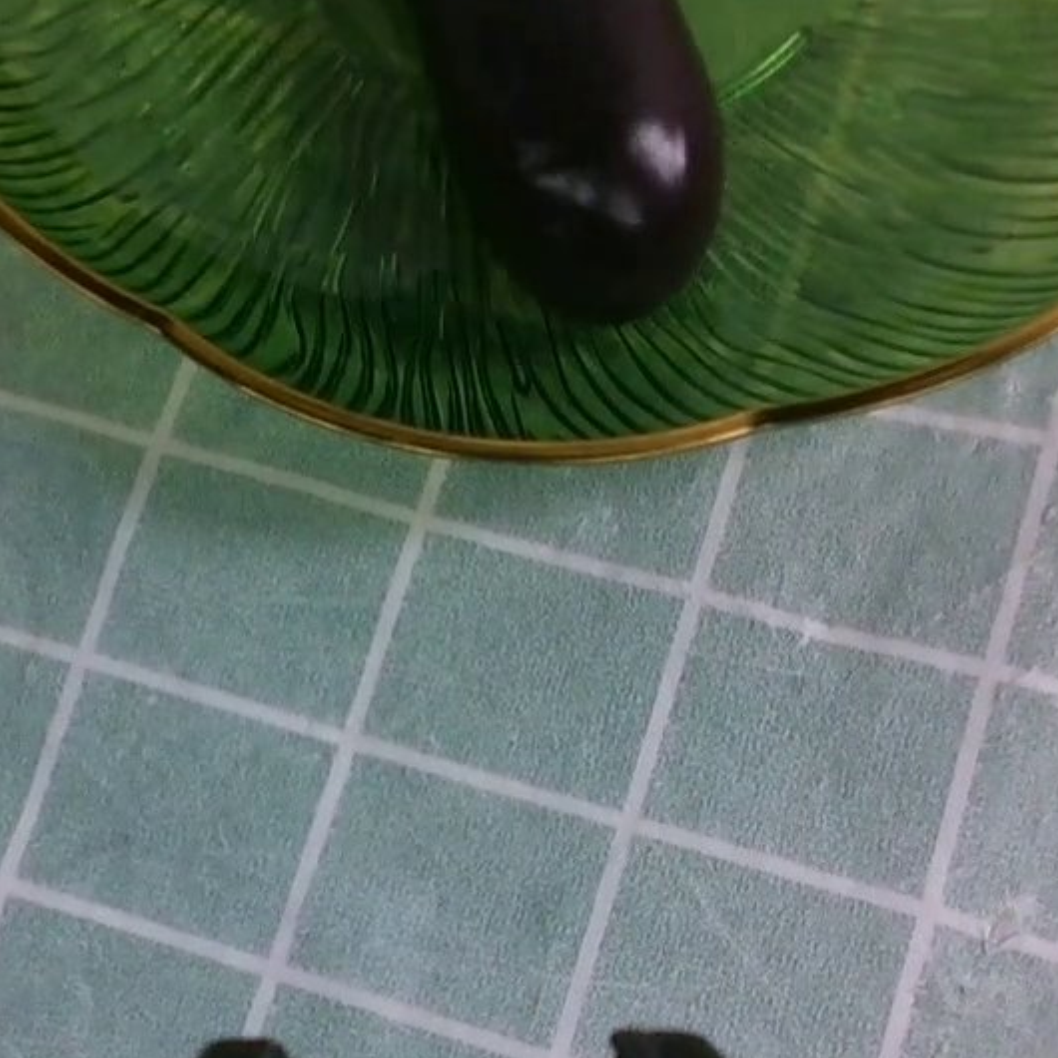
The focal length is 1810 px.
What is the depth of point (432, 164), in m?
0.317
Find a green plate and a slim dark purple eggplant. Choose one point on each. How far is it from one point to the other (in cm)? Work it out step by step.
Green plate: at (993, 102), depth ≈ 30.8 cm
Slim dark purple eggplant: at (557, 42), depth ≈ 28.0 cm
Difference across the image ≈ 7.6 cm
Depth difference = 30.8 - 28.0 = 2.8 cm
Distance = sqrt(difference across the image^2 + depth difference^2) = sqrt(7.6^2 + 2.8^2) = 8.1 cm
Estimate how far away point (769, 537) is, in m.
0.297
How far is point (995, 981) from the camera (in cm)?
27.4
